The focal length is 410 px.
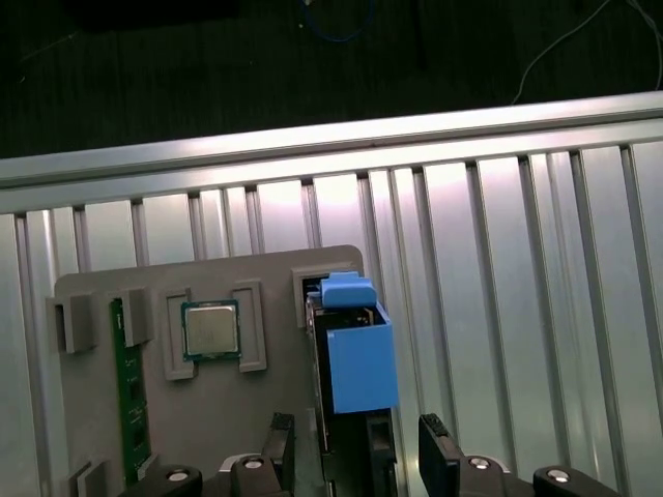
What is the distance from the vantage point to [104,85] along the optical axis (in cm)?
108.6

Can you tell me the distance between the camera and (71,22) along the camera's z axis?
109.2cm

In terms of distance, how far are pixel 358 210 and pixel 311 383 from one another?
0.12 m

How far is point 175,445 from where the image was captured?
0.27m

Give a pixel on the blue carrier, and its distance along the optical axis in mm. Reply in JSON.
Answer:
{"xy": [356, 357], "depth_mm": 128}

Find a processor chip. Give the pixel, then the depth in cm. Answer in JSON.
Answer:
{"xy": [209, 329], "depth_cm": 26.1}

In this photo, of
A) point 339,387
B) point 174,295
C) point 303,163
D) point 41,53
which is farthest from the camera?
point 41,53

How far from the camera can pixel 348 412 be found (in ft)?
0.42

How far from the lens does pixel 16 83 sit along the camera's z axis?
1.08 metres

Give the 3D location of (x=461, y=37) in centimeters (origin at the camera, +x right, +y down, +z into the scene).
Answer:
(36.4, -60.4, 114.0)

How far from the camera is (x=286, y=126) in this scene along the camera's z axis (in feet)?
3.62

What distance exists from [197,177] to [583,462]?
340 millimetres

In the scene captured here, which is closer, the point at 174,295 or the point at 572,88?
the point at 174,295

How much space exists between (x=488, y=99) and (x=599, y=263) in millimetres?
979

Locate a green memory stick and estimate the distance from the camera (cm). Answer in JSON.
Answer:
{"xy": [128, 393], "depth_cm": 25.1}

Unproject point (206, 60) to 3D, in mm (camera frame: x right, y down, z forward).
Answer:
(-337, -519, 1097)

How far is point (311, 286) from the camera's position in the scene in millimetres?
266

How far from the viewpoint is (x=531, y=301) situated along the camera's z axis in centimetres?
29.2

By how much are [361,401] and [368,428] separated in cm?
1.1

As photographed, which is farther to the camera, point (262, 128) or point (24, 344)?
point (262, 128)
